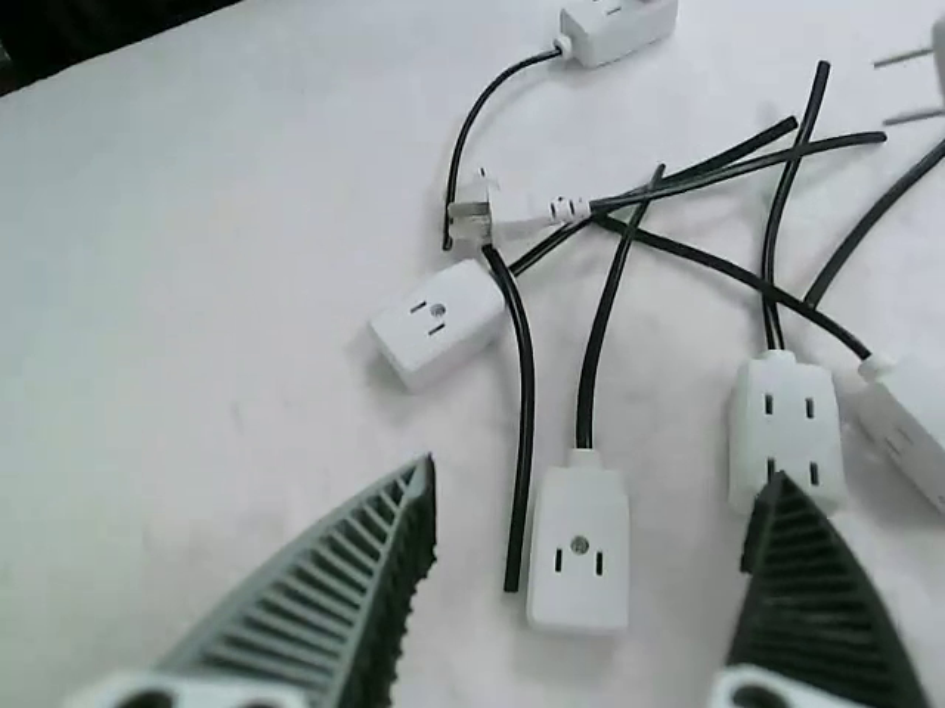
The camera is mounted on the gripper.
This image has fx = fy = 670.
Sweeping your gaze from the left side of the picture, which of the corded socket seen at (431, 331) or the white plug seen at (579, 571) would you notice earlier? the corded socket
Scanning this photo from bottom to top, which of the corded socket or the white plug do you reach last? the corded socket
Reading the picture like a line of English text, which of the white plug or the corded socket would you reach last? the white plug
